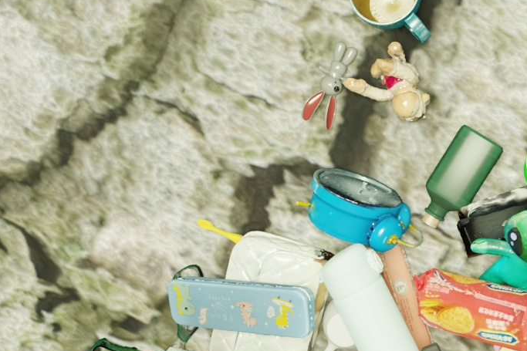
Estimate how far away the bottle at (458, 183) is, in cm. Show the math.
Edge pixels: (484, 136), (428, 225)
Physical size ≈ 13.3 cm
Apparent size = √((484 - 428)² + (225 - 136)²) = 105 px
Focal length ≈ 710 px
Distance from the camera = focal length · physical size / apparent size = 710 · 13.3 / 105 = 89.9 cm
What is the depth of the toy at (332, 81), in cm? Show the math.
Edge pixels: (354, 48), (326, 129)
Physical size ≈ 11.1 cm
Apparent size = √((354 - 326)² + (129 - 48)²) = 86 px
Distance from the camera = focal length · physical size / apparent size = 710 · 11.1 / 86 = 91.6 cm
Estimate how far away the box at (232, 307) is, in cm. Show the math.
Edge pixels: (169, 300), (314, 313)
Physical size ≈ 18.2 cm
Apparent size = √((314 - 169)² + (313 - 300)²) = 146 px
Distance from the camera = focal length · physical size / apparent size = 710 · 18.2 / 146 = 88.5 cm
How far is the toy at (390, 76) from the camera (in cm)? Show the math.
Edge pixels: (376, 59), (422, 117)
Physical size ≈ 9.3 cm
Apparent size = √((422 - 376)² + (117 - 59)²) = 74 px
Distance from the camera = focal length · physical size / apparent size = 710 · 9.3 / 74 = 89.2 cm
